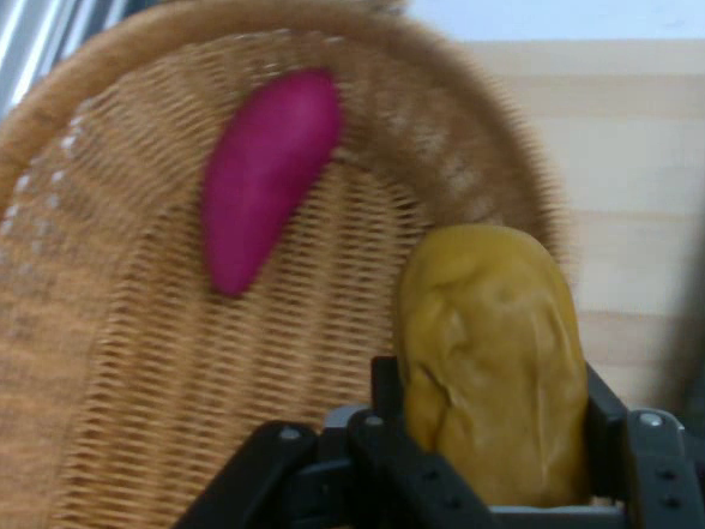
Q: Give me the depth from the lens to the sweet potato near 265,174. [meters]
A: 0.332
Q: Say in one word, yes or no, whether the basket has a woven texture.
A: Yes
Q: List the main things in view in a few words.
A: Woven basket, purple sweet potato, yellowish-brown potato-like object, black gripper, pale wooden surface
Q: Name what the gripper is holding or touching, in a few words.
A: A wrinkled yellowish-brown potato-like object
